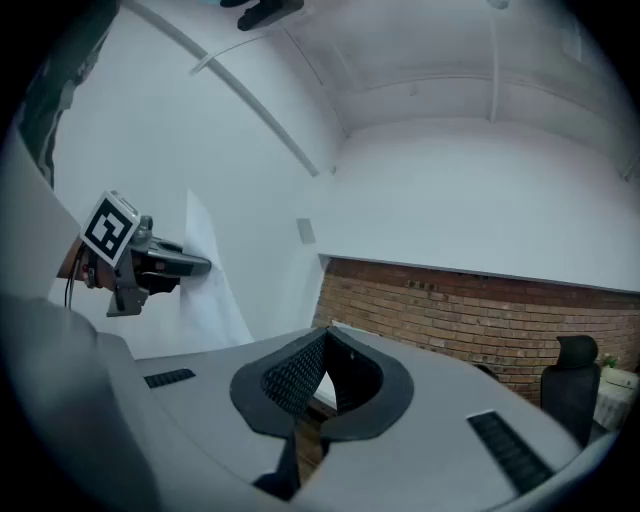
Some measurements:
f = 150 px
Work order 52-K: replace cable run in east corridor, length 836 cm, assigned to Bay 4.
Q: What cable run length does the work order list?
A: 836 cm
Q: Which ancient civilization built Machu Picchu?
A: The Inca
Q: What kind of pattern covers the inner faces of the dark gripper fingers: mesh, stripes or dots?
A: Mesh
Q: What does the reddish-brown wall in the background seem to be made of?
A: It seems to be made of bricks.
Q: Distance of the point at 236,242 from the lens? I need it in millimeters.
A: From the look of it, the point at 236,242 is 845 mm from the camera.
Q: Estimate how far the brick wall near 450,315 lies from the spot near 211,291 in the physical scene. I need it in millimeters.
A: Going straight from the spot near 211,291 to the brick wall near 450,315 covers 1177 mm.
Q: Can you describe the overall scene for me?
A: This is a tilted, wide-angle view of an indoor room with pale walls and a stretch of exposed brick. A dark gripper sits in the lower middle, and on the left another device with a black-and-white square marker is beside a white sheet-like piece. A black office chair and a bit of greenery are visible on the right.
